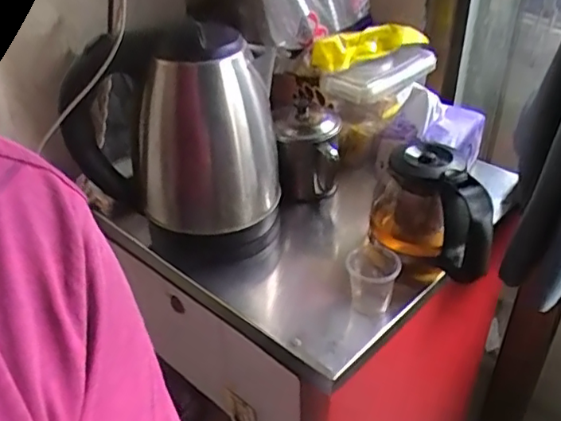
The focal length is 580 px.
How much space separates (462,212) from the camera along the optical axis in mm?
572

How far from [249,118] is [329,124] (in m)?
0.17

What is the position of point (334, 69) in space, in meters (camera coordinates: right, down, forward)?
(0.073, -0.189, 0.781)

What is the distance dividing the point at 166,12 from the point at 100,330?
0.62 m

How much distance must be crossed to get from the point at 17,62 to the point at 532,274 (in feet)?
2.28

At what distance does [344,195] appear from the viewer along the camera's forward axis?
80.0cm

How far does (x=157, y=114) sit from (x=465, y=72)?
660 millimetres

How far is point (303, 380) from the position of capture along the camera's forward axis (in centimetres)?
55.0

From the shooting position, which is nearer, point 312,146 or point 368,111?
point 312,146

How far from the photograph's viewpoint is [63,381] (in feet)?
0.71

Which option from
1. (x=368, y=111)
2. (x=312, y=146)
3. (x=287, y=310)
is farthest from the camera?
(x=287, y=310)

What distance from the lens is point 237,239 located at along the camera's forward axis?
2.159ft

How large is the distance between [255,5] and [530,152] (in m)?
0.41

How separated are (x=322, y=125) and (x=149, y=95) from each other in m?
0.26

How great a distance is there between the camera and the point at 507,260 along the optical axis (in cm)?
65.1

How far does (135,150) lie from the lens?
2.040ft

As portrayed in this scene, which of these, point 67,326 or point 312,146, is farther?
point 312,146

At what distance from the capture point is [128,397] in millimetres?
254

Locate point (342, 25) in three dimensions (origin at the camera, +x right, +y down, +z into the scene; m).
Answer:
(0.091, -0.273, 0.858)

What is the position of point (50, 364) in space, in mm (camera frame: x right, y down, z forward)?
(-85, 57, 215)

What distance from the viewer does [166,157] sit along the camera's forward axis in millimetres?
608

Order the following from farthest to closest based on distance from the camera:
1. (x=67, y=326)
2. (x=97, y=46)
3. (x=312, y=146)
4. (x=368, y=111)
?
(x=368, y=111), (x=312, y=146), (x=97, y=46), (x=67, y=326)

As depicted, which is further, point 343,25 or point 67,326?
point 343,25
